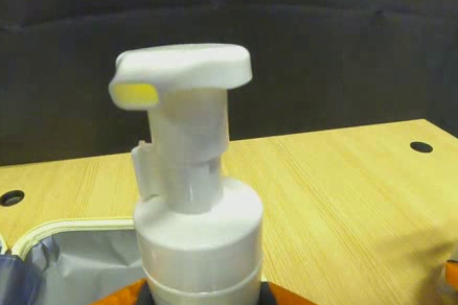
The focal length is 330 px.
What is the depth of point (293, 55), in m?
0.613
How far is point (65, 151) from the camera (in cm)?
65.9
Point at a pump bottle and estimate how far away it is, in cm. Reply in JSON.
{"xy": [193, 237], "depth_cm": 9.9}
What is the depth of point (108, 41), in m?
0.543
